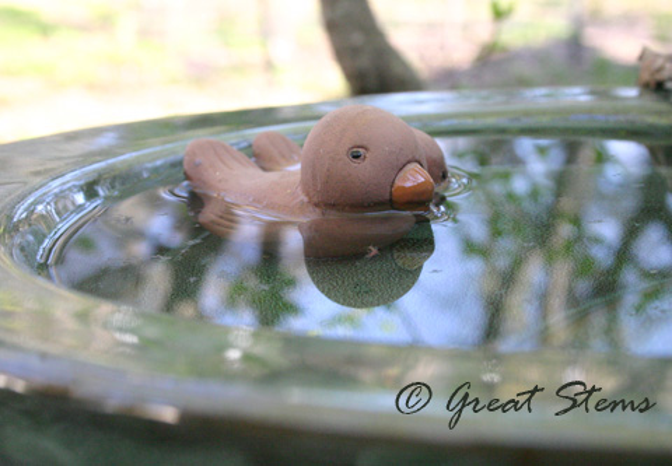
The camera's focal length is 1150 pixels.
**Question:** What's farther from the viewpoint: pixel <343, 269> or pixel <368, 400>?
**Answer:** pixel <343, 269>

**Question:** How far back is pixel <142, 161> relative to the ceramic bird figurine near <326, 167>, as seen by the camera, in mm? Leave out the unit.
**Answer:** 72

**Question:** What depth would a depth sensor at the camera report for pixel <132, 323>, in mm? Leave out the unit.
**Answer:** 299

